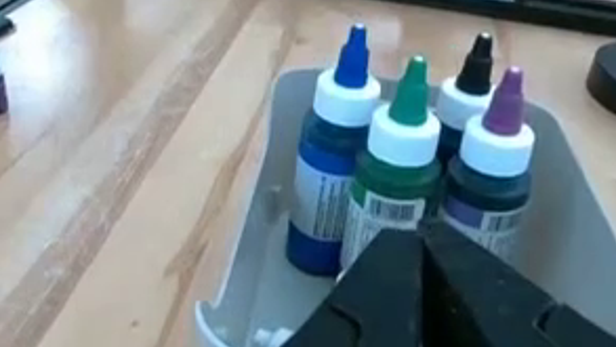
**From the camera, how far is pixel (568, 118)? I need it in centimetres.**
51.3

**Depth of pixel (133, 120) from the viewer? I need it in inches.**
17.3

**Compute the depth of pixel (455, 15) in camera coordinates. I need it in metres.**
0.690

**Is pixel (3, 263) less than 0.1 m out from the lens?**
no

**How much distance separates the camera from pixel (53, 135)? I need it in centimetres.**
41.4

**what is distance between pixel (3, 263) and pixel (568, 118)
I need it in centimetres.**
40.0

